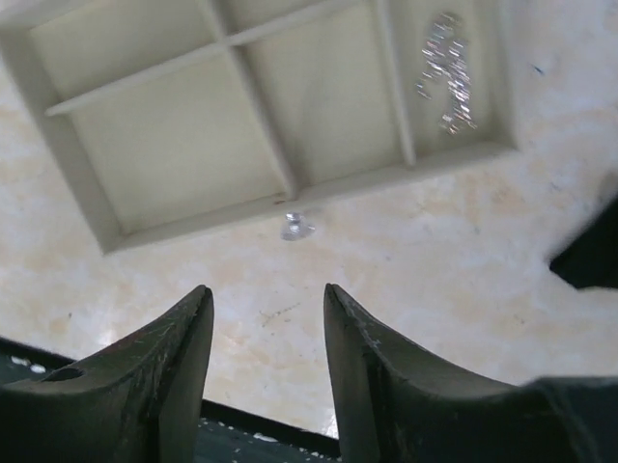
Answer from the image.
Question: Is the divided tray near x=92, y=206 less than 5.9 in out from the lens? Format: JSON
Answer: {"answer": false}

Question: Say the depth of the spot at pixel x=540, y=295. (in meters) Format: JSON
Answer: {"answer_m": 0.252}

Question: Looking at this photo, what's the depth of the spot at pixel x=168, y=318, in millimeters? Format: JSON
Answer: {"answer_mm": 104}

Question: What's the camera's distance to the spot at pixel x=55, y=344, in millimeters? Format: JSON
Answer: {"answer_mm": 305}

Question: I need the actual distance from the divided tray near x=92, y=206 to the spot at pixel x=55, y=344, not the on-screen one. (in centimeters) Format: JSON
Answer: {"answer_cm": 12.8}

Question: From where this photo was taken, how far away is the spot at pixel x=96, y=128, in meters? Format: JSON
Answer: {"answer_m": 0.233}

